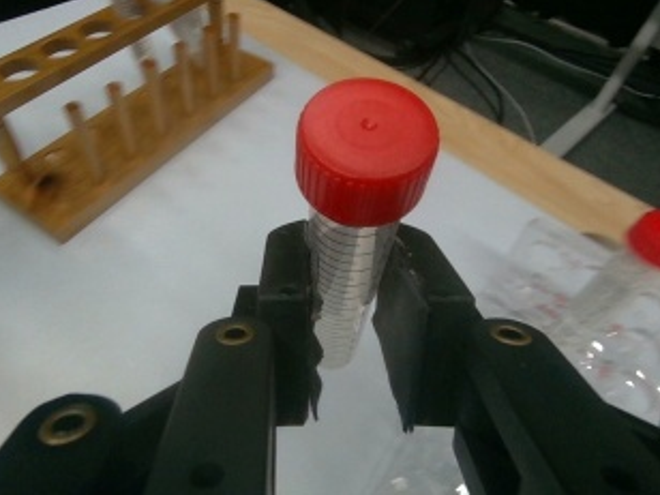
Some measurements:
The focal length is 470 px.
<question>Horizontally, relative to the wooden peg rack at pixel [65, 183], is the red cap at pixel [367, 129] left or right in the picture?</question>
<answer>right</answer>
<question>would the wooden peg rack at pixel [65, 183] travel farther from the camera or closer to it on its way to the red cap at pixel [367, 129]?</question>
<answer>closer</answer>
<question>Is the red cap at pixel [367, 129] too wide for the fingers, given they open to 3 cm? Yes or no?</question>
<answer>no</answer>
